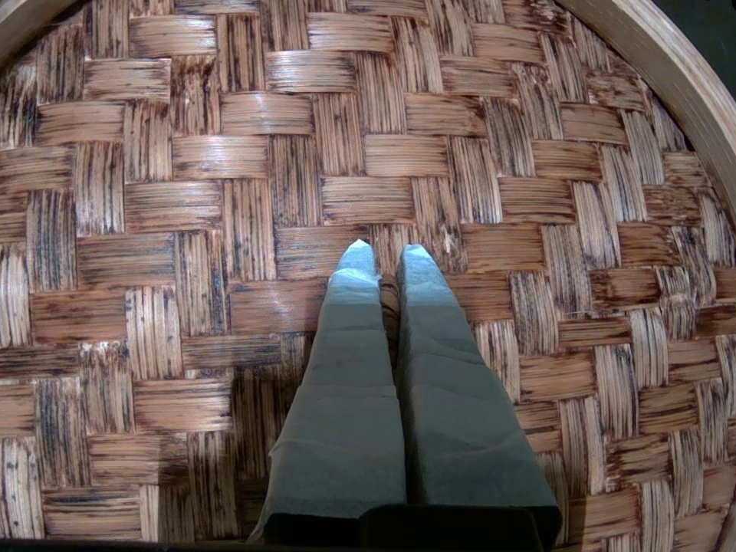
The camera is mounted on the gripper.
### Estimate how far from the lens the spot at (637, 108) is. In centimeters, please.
It's roughly 15.4 centimetres from the lens.

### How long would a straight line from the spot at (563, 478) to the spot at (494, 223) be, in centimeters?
approx 7.3 centimetres

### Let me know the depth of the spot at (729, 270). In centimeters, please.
It's 15.7 centimetres away.

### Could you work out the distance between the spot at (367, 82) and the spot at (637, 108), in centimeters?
Estimated: 8.4 centimetres.

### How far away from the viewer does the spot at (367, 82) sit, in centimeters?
Its depth is about 13.6 centimetres.

